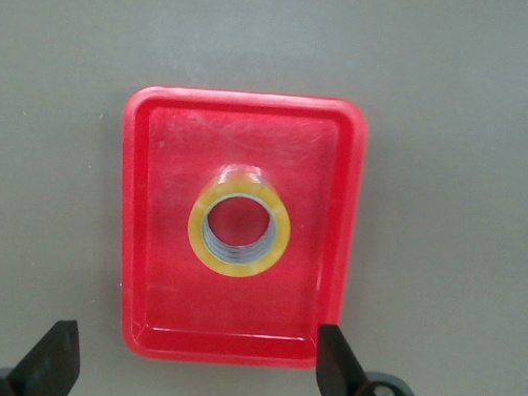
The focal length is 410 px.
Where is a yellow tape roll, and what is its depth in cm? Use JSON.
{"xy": [229, 259], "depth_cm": 46.2}
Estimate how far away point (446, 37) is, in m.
0.443
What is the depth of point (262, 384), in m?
0.551
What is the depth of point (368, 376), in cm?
54.5
